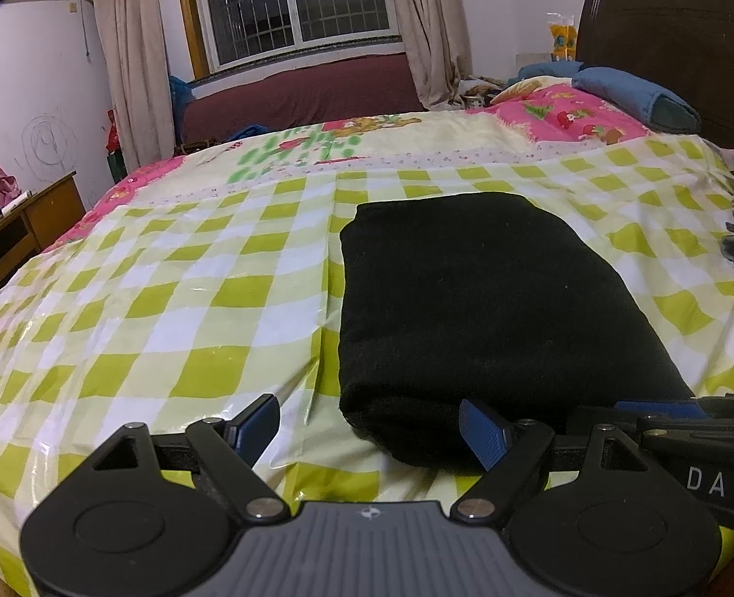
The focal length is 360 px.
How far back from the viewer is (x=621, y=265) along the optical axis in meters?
0.28

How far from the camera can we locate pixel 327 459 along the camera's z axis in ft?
0.59

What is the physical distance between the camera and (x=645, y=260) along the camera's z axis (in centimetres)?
28.2

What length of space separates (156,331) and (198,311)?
1.78 inches

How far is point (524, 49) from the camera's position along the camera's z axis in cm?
175.9

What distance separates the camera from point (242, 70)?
1.95 meters

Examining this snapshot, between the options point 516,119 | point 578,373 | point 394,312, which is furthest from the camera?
point 516,119

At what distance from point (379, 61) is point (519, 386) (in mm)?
2249

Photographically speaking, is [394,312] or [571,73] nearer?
[394,312]

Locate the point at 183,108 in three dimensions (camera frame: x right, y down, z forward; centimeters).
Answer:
(-124.8, -131.8, 198.1)

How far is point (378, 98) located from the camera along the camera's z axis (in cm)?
193.1

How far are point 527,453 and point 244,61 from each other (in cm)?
268.7

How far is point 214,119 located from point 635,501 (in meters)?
2.50

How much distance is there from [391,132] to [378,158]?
22.9 cm

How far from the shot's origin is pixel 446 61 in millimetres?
1813

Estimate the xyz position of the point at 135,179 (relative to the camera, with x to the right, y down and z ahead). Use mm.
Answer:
(-846, -447, 1064)

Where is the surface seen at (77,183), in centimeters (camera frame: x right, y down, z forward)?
(-189.7, -78.9, 169.9)

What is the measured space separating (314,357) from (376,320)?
0.06 meters

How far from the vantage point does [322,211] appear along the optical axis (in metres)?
0.47

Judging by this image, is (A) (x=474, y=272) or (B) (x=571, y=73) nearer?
(A) (x=474, y=272)

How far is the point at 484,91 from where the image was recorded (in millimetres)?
1716

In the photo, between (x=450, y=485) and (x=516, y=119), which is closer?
(x=450, y=485)

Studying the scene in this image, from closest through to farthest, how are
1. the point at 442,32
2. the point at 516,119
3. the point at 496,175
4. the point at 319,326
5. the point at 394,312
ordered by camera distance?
the point at 394,312, the point at 319,326, the point at 496,175, the point at 516,119, the point at 442,32
